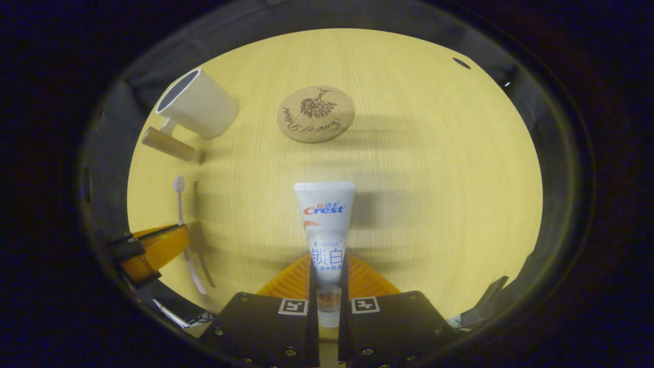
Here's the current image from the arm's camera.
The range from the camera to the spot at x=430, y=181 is 15.2 cm.
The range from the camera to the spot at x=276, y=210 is 16.5 cm.
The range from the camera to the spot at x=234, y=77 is 20.8 cm.
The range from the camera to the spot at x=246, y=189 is 17.1 cm.
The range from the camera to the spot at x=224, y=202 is 17.3 cm.
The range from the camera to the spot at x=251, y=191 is 17.0 cm.
